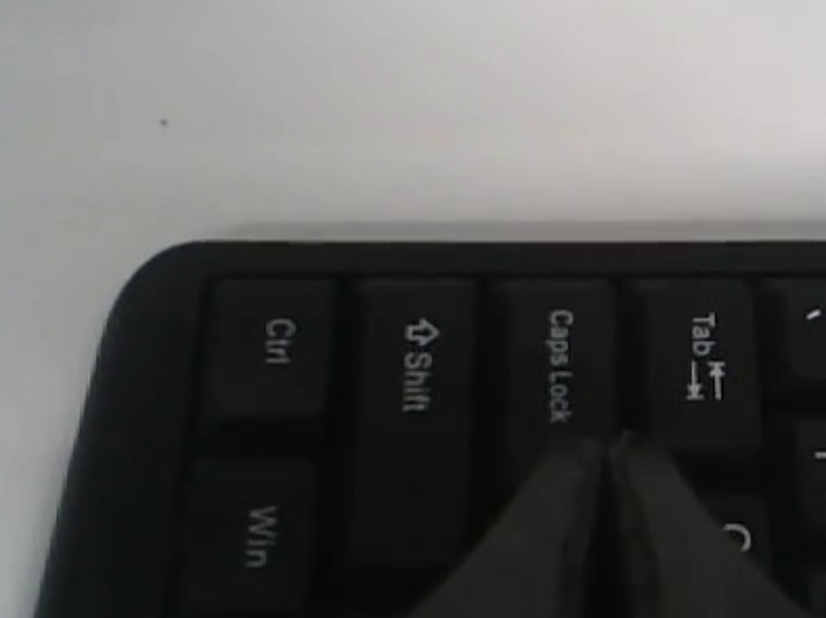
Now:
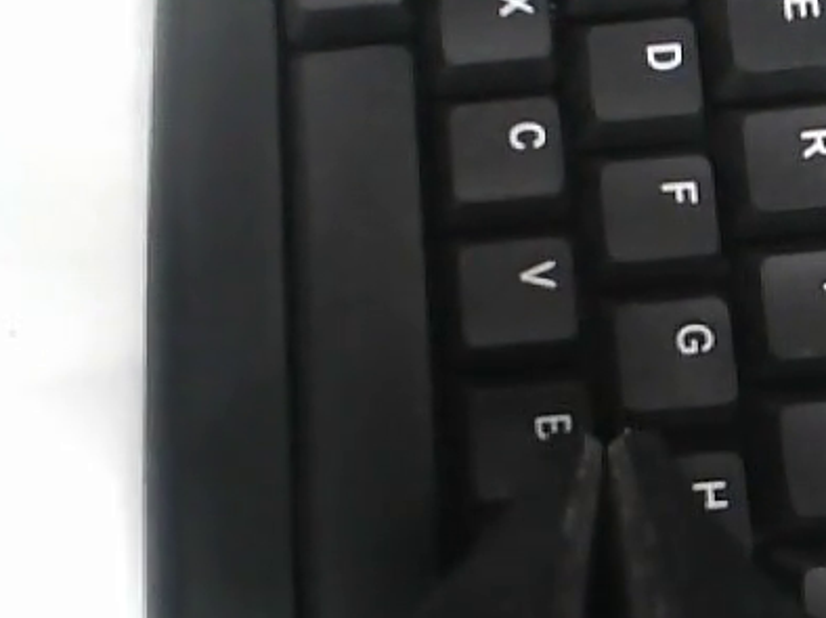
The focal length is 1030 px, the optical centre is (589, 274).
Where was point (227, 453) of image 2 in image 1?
out of view
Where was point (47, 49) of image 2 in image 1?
out of view
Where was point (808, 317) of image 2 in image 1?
out of view
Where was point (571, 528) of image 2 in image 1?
on the gripper
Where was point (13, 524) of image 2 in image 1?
out of view
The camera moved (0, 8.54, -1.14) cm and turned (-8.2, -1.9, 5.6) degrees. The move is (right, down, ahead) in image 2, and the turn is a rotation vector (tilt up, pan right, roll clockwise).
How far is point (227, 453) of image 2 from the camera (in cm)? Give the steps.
In image 1: out of view, so can't triangulate
Depth ≈ 13.2 cm
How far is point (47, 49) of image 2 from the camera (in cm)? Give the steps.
In image 1: out of view, so can't triangulate
Depth ≈ 15.8 cm
